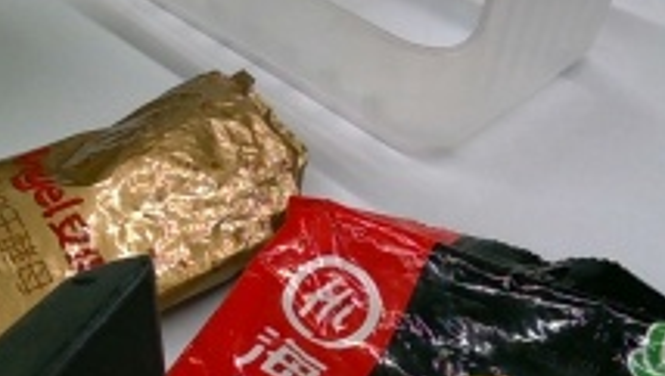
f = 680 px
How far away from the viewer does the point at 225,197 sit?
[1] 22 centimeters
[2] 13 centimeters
1
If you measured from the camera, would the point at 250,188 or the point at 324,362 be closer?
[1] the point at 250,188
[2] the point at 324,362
2
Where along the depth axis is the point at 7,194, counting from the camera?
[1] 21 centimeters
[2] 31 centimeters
1
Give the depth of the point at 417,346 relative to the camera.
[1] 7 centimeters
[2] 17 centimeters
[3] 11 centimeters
2
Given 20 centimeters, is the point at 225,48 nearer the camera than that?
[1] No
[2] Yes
1
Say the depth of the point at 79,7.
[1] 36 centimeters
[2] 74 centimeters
1
